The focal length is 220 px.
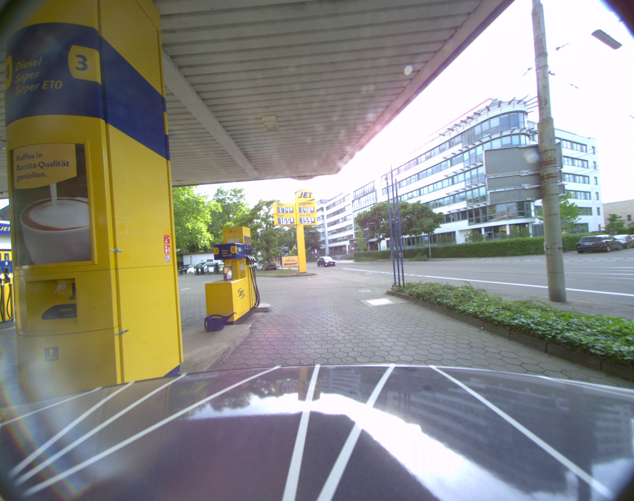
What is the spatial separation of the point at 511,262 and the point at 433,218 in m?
12.3

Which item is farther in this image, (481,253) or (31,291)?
(481,253)

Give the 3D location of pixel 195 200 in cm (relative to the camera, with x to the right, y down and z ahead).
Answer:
(-1962, -834, 3562)

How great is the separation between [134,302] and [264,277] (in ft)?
60.7

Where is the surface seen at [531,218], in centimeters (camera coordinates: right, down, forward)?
(2917, -468, 3051)

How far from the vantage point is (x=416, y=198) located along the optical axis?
146 feet

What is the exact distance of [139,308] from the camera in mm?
2231

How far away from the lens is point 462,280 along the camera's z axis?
1211cm

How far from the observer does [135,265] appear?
223 centimetres

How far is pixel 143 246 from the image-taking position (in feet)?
7.74

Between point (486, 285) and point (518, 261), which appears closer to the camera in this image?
point (486, 285)

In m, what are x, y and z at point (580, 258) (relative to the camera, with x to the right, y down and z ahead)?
(21.52, 0.43, 18.25)

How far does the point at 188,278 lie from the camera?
2361 centimetres

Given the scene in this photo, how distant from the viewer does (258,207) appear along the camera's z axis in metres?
25.8

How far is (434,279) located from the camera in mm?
12860

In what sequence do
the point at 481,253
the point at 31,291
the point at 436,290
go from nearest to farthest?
the point at 31,291 < the point at 436,290 < the point at 481,253

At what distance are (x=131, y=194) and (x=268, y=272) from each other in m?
23.2

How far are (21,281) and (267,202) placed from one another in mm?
25781

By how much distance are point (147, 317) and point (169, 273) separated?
0.54 meters

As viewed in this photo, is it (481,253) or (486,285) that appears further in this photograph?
(481,253)

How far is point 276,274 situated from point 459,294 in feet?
55.2

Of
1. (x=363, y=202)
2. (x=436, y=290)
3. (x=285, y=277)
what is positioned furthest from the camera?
(x=363, y=202)

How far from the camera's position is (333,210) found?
256 ft
